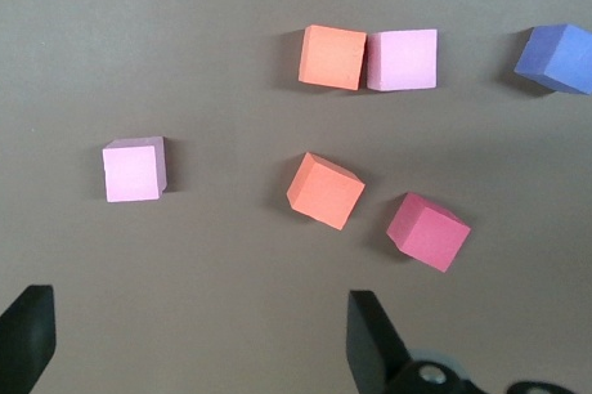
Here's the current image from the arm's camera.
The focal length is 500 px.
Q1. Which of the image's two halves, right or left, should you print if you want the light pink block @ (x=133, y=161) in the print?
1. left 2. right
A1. 1. left

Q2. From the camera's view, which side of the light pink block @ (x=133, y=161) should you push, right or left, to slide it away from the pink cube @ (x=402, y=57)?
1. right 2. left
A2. 1. right

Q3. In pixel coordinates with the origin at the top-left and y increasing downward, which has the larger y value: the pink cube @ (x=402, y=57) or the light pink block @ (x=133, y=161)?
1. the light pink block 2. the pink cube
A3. 1. the light pink block

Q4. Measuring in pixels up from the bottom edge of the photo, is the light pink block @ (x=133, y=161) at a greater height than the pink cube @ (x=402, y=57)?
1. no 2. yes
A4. 1. no

